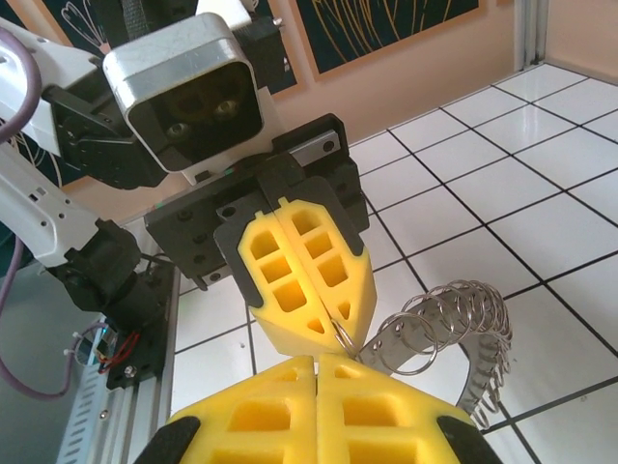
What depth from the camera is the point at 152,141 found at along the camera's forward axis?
125 mm

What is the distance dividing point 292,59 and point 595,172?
486 millimetres

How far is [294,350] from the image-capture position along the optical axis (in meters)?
0.146

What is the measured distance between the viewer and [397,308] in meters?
0.400

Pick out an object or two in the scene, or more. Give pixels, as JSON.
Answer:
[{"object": "keyring", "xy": [410, 333]}]

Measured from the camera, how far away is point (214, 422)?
2.46 inches

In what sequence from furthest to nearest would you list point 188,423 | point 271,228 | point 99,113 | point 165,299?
point 165,299, point 99,113, point 271,228, point 188,423

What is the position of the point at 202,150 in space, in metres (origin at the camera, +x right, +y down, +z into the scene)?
(-0.040, -0.032, 0.142)

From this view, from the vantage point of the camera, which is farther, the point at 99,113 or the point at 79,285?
the point at 79,285

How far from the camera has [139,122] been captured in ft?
0.381

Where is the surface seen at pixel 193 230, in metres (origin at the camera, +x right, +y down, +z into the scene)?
(-0.052, -0.002, 0.172)

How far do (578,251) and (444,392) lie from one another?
0.658ft

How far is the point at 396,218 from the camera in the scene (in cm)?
50.2

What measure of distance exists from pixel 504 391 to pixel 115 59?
0.341m

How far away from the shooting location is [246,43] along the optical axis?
124 millimetres

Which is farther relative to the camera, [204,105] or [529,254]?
[529,254]

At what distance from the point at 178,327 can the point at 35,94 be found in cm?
32.6

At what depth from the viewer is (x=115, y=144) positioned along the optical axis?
24.0 cm
